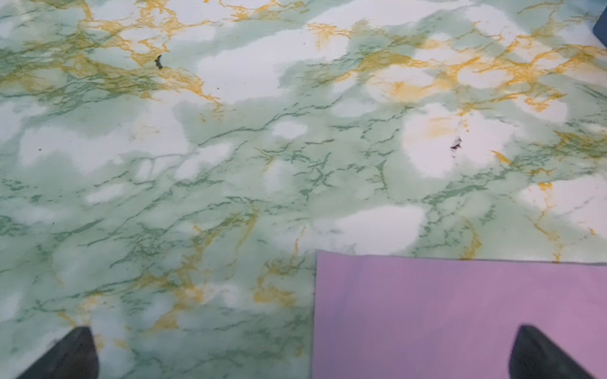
<question>quick check: the spot at pixel (518, 274) or the spot at pixel (179, 12) closer to cam?</question>
<answer>the spot at pixel (518, 274)</answer>
<question>quick check: the spot at pixel (532, 67) or the spot at pixel (77, 221) closer to cam?</question>
<answer>the spot at pixel (77, 221)</answer>
<question>Tell me how far into the scene the spot at pixel (211, 344) sits, measured from the camera. I need it in inches. Round it.</question>
<answer>7 inches</answer>
<question>Compute the depth of the spot at pixel (323, 331) in camera coordinates. I need it in inches. Round it.</question>
<answer>7 inches</answer>
<question>If you stretched a string from the spot at pixel (340, 371) straight to the spot at pixel (518, 274), how long would it be? I need it in inches. Round it.</question>
<answer>3 inches</answer>
<question>distance camera the spot at pixel (340, 371)
I need it in inches. Round it.</question>
<answer>7 inches</answer>
<question>The spot at pixel (77, 221) to the spot at pixel (323, 331), how far? I need it in inches. Round it.</question>
<answer>5 inches</answer>
